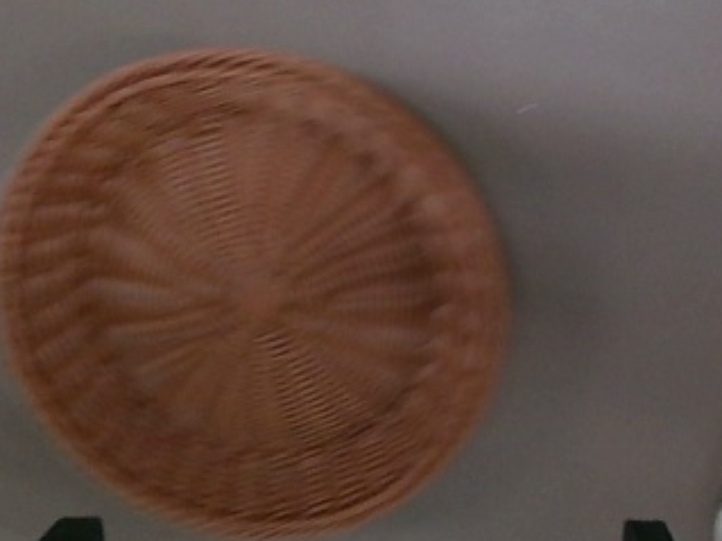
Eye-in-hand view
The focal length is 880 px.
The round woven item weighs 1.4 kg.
Tell me the distance from the viewpoint to the basket at (250, 286). I need it in mm. Leave out the unit.
Answer: 543
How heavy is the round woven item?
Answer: 1.4 kg
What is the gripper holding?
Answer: Nothing
Not the pixel distance, the real one: how far is point (401, 112) from the basket at (250, 286)? I need it in mm. Leave out the unit.
Answer: 150
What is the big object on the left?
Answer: It is a round, brown woven basket.
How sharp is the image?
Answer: Blurry, with motion blur
